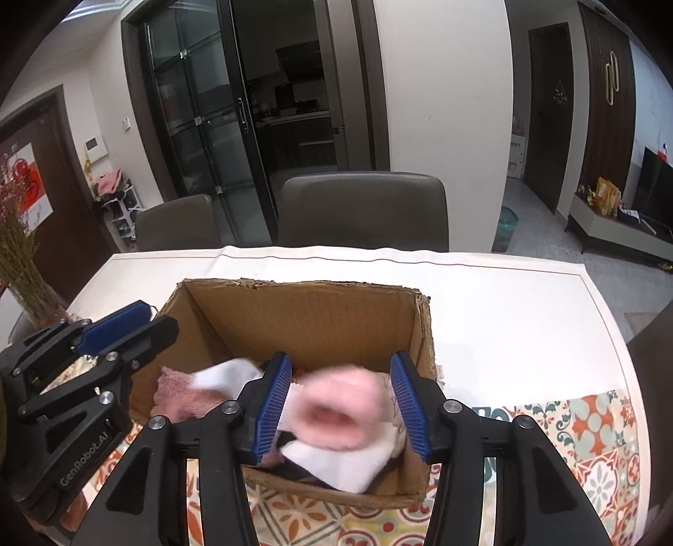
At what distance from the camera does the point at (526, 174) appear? 238.4 cm.
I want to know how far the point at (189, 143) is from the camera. 128.5 cm.
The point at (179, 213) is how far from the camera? 59.6 cm.
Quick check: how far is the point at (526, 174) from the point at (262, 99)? 360.2 cm.
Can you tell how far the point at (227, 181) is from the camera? 147.1 cm.
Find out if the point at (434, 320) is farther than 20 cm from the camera Yes.
